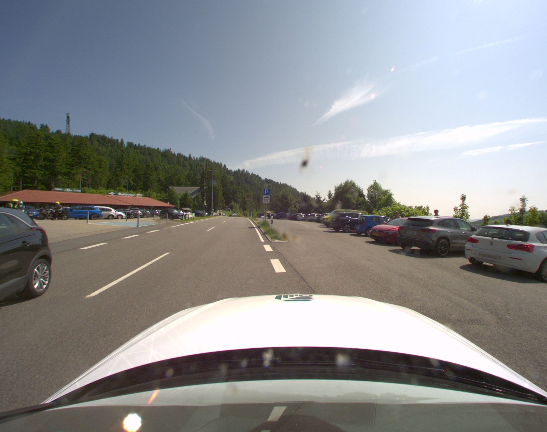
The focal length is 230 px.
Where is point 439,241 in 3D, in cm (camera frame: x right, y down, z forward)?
(640, 98, 837)

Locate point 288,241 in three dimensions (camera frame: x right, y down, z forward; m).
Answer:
(0.78, 1.23, 11.42)

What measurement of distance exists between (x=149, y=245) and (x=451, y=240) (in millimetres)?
12213

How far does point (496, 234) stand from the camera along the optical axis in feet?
21.7

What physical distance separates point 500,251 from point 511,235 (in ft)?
2.43

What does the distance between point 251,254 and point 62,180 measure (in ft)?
337

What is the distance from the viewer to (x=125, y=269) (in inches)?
238

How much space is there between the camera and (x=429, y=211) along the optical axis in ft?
81.4

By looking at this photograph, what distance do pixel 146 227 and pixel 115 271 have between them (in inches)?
570

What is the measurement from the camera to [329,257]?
24.8 ft

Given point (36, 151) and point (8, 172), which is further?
point (36, 151)

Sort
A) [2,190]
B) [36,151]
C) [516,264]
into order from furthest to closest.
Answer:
[36,151] > [2,190] > [516,264]

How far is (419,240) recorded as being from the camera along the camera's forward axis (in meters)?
8.65

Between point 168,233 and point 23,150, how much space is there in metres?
107

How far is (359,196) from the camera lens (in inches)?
1834

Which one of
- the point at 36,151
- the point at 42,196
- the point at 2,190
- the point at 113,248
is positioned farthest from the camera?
the point at 36,151

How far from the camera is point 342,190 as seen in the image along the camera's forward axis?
148 feet

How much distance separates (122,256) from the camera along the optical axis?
7.86m

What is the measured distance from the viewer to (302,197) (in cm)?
6421

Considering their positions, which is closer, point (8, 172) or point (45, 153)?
point (8, 172)

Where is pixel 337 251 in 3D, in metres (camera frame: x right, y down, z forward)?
(2.48, 1.34, 8.64)

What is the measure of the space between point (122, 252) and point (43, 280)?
170 inches

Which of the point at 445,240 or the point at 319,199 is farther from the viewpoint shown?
the point at 319,199
